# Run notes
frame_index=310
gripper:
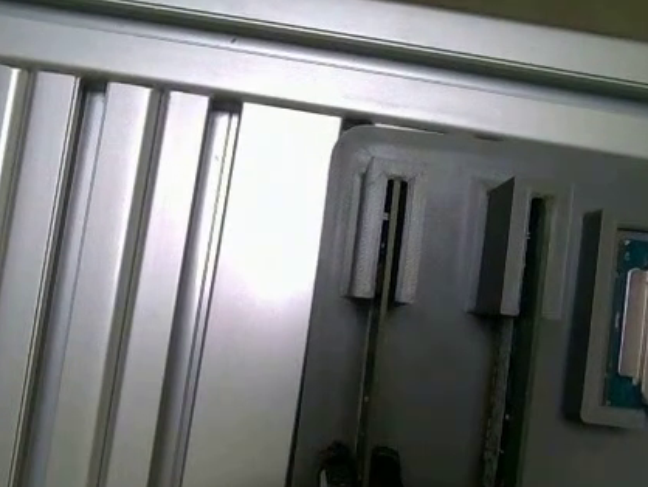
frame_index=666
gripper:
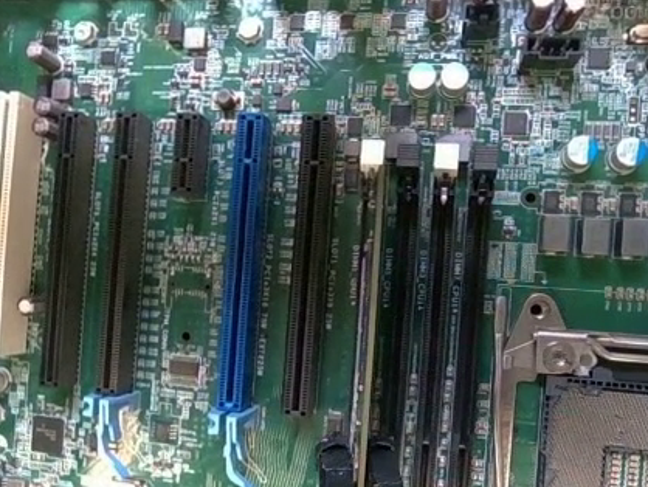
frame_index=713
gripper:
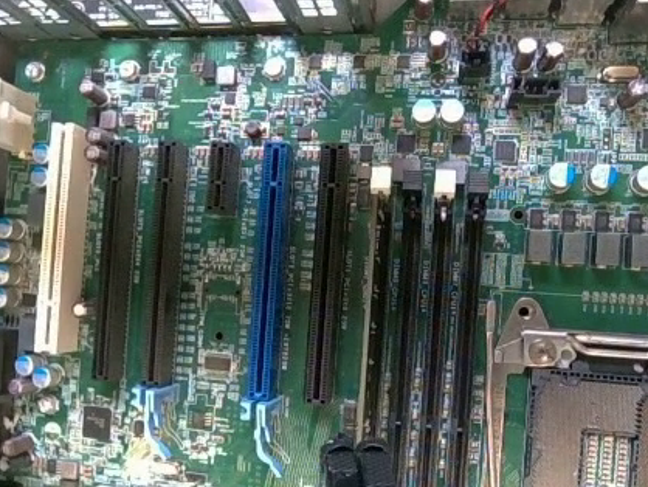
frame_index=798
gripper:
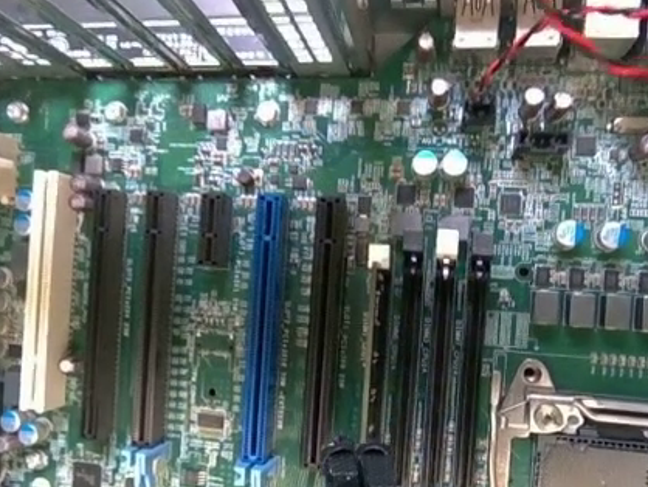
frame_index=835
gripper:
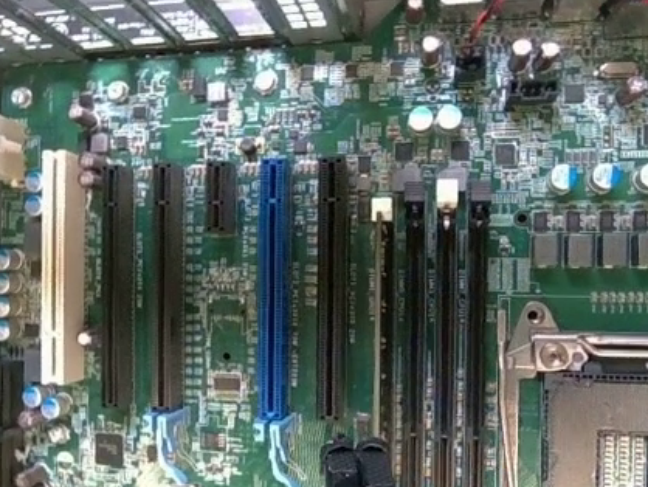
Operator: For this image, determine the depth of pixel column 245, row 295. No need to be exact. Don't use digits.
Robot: Two hundred twenty-one millimetres
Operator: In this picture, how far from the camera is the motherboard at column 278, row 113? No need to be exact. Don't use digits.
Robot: Two hundred twenty-four millimetres
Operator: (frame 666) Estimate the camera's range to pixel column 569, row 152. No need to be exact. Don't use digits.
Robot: One hundred seventy-three millimetres
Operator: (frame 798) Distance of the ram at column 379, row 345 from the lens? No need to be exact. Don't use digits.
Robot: Two hundred millimetres
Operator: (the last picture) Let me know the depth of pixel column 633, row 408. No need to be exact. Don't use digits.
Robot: One hundred ninety-three millimetres
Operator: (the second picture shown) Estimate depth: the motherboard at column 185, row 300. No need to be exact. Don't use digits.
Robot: One hundred ninety-six millimetres
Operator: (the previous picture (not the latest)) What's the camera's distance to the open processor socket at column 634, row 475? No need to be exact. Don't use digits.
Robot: One hundred eighty-four millimetres
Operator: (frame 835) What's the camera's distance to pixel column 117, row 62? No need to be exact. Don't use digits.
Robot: Two hundred thirty-six millimetres
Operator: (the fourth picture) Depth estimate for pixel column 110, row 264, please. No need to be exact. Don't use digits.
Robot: Two hundred eighteen millimetres
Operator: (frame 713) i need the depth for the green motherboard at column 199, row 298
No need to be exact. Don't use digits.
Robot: Two hundred twenty-six millimetres
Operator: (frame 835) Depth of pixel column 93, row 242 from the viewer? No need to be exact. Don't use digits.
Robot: Two hundred thirty-two millimetres
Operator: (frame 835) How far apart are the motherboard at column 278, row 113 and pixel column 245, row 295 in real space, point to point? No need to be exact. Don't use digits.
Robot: Sixty-seven millimetres
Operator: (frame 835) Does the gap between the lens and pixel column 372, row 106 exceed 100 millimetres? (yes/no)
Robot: Yes
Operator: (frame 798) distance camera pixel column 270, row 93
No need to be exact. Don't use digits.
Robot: Two hundred eighteen millimetres
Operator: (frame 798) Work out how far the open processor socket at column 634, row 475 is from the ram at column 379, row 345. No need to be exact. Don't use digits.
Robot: Eighty-eight millimetres
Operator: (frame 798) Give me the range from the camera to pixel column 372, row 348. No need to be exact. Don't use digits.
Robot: Two hundred one millimetres
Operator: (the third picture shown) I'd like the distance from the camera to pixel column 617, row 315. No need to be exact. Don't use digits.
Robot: One hundred ninety-nine millimetres
